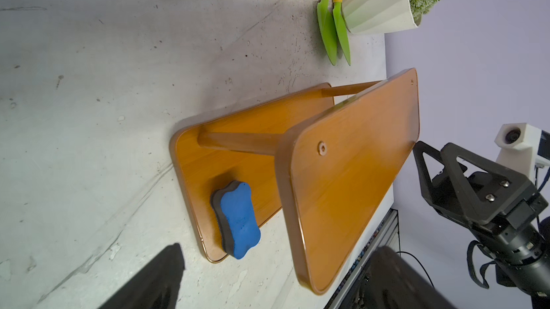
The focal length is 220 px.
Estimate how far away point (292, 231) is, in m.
0.12
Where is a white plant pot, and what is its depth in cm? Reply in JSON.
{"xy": [377, 9], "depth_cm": 40.3}
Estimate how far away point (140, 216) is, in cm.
18.9
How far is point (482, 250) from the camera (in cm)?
28.4
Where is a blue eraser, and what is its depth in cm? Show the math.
Position in the image: (231, 203)
Edges: (227, 185), (246, 253)
Size in pixels = √((246 − 227)² + (253 − 185)²) = 71 px
Real size ≈ 6.8 cm
Distance from the camera = focal length × real size / size in pixels = 220 × 6.8 / 71 = 21.1 cm
